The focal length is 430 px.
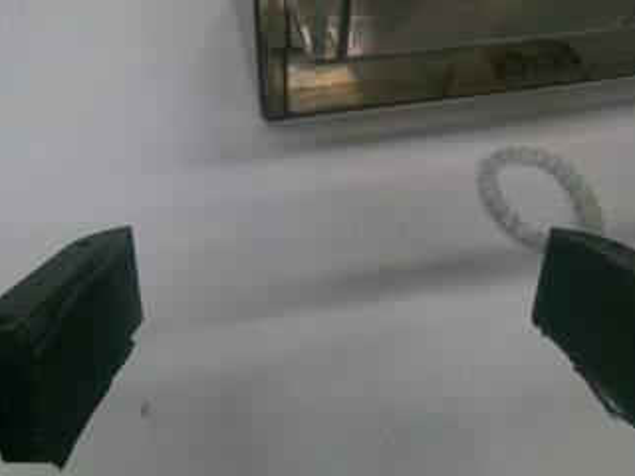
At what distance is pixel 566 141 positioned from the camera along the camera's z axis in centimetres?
19.0

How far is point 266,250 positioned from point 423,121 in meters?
0.096

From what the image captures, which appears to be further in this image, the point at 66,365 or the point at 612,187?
the point at 612,187

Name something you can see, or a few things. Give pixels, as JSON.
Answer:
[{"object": "box", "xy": [427, 60]}, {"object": "bracelet", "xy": [520, 155]}]

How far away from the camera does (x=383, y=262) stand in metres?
0.149

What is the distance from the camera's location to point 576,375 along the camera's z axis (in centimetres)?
12.9

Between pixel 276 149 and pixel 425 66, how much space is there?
71 mm

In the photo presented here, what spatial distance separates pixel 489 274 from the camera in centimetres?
14.8

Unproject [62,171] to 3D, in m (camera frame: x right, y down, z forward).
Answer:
(-0.103, -0.027, 0.167)

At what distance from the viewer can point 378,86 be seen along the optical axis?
184 mm

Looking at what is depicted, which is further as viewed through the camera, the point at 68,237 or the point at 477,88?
the point at 477,88

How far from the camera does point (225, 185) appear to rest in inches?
6.55

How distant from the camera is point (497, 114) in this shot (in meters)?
0.199

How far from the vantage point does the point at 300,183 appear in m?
0.169

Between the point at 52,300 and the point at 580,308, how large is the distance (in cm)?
9.2

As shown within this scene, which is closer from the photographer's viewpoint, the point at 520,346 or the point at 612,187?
the point at 520,346

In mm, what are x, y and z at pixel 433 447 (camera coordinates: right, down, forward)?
(31, 55, 115)

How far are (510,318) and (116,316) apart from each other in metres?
0.116
